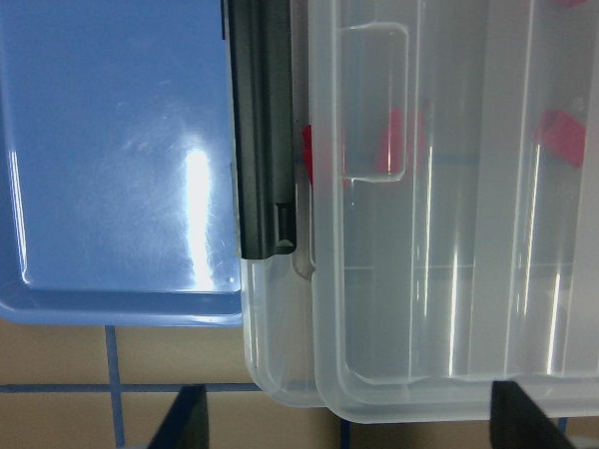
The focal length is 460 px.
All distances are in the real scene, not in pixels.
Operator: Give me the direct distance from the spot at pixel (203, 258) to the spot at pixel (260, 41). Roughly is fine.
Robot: 0.25 meters
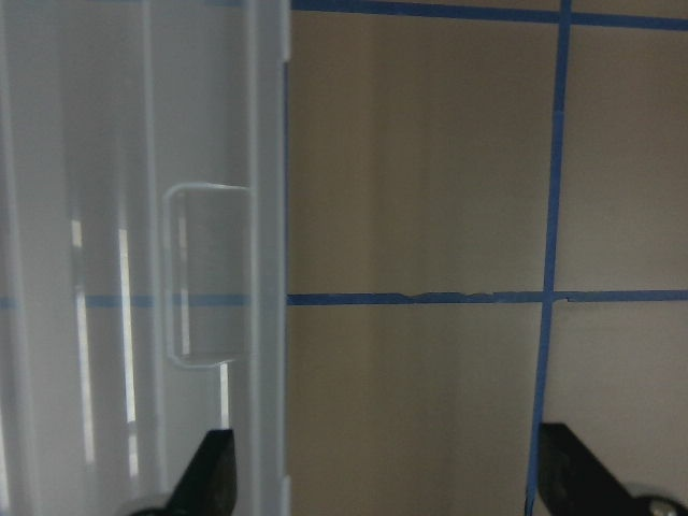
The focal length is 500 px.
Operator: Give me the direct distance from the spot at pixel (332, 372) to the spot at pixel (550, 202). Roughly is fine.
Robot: 0.24 meters
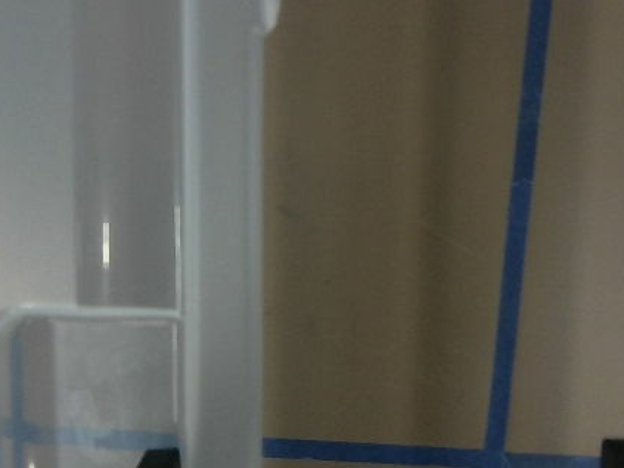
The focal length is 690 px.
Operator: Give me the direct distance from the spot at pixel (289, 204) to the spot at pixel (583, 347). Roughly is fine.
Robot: 0.16 meters
